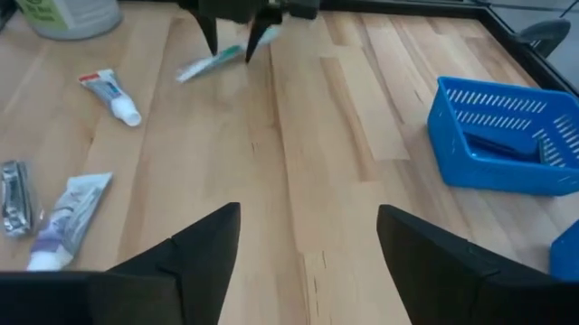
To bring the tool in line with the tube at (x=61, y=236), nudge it left.
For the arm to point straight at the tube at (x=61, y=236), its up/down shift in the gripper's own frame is 6 centimeters down.
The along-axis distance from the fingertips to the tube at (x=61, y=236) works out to 8 centimeters.
